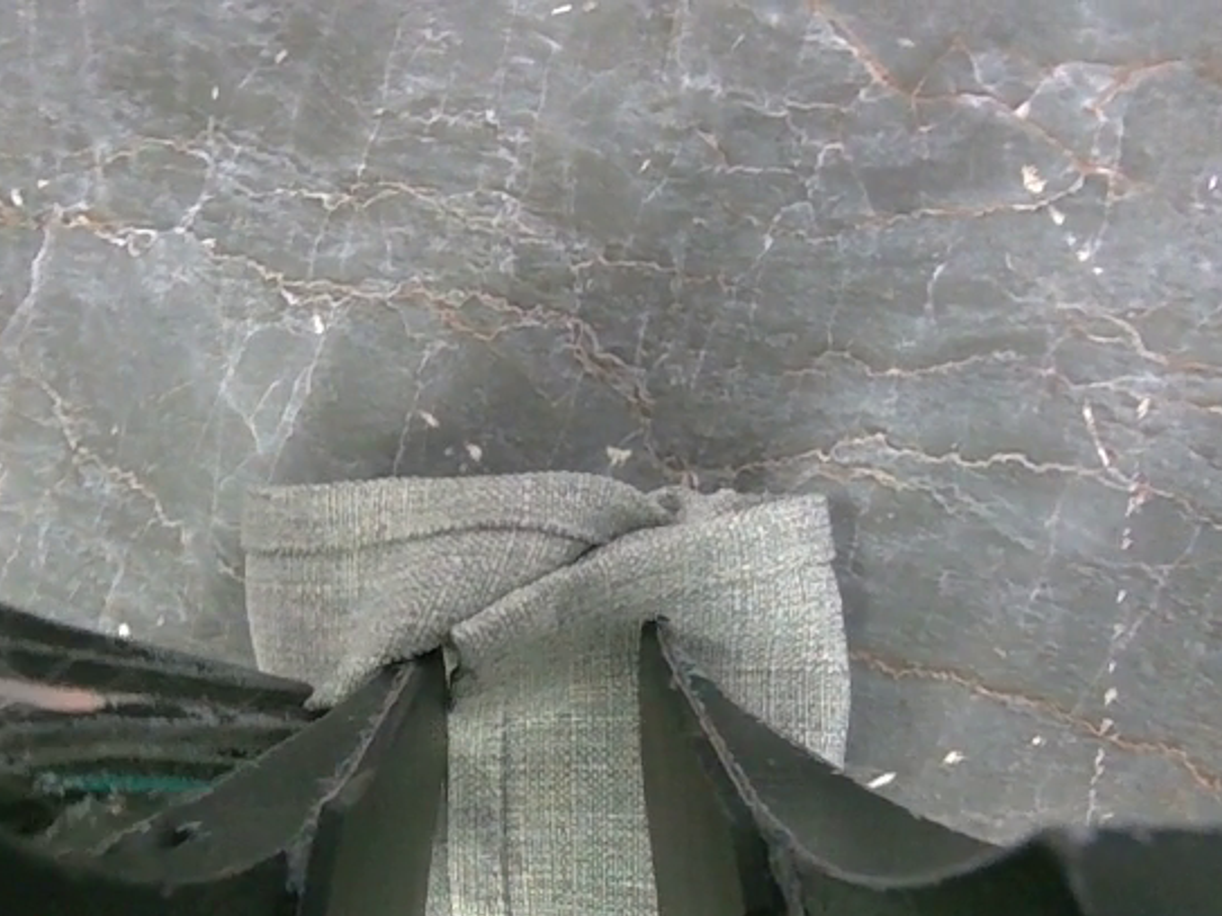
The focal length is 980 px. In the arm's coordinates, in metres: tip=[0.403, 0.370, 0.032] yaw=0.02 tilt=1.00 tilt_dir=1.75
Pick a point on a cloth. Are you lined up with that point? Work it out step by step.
Cloth: pixel (511, 568)
Where the gripper would land if lowered straight down: (540, 652)
Offset right in the picture ≈ -0.004 m
Offset up in the picture ≈ 0.013 m
Picture right, in the arm's axes = (cos(yaw), sin(yaw)) = (cos(0.02), sin(0.02)) = (1.000, 0.020)
Picture up, in the arm's axes = (-sin(yaw), cos(yaw)) = (-0.020, 1.000)
Move = offset right × picture right + offset up × picture up = -0.004 × (1.000, 0.020) + 0.013 × (-0.020, 1.000) = (-0.004, 0.013) m
New position = tip + move = (0.403, 0.370) + (-0.004, 0.013) = (0.399, 0.383) m
Length of the move = √((-0.004)² + 0.013²) = 0.014 m
Lined up (within 0.02 m)? 0.014 < 0.02, so yes
